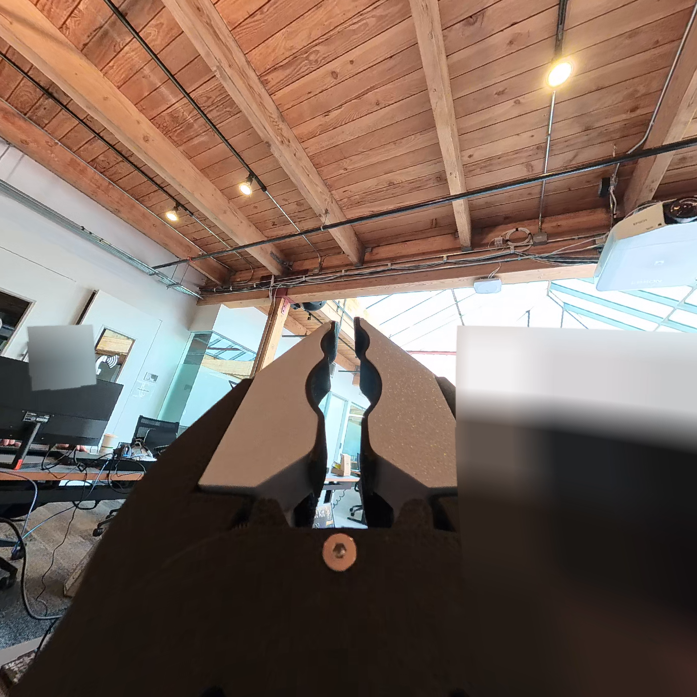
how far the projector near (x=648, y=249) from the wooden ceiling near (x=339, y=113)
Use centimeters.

roughly 231.3 centimeters

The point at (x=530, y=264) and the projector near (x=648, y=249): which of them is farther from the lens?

The more distant is the point at (x=530, y=264).

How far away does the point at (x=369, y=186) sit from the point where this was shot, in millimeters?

Depth: 2803 millimeters.

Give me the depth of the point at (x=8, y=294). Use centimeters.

Approximately 318.6 centimeters.

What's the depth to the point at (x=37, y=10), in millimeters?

Depth: 1996 millimeters.

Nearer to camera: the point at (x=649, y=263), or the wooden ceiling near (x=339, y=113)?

Closer: the point at (x=649, y=263)

